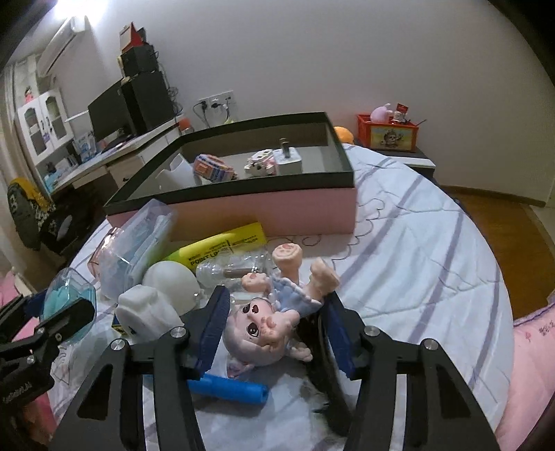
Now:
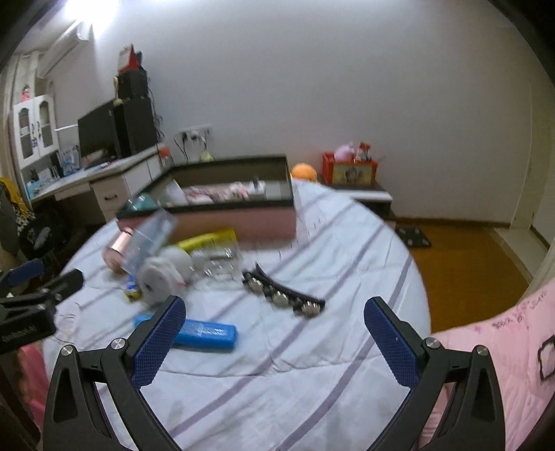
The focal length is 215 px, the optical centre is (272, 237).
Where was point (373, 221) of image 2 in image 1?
[449, 204]
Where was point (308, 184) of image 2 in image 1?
[355, 148]
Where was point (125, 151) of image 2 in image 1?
[141, 128]
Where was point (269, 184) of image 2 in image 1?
[305, 150]
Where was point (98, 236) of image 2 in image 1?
[96, 234]
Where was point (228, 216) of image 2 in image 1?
[251, 203]
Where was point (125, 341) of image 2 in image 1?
on the gripper
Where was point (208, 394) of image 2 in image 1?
out of view
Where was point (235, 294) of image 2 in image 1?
hidden
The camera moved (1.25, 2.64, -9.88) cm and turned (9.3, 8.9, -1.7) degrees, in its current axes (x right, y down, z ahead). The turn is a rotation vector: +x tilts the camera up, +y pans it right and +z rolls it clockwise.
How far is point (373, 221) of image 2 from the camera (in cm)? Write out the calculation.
In image 1: (449, 204)
Lens distortion: too large to triangulate
Estimated depth ≈ 30.6 cm
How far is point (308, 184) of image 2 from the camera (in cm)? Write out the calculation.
In image 1: (355, 148)
Lens distortion: too large to triangulate
Estimated depth ≈ 43.4 cm
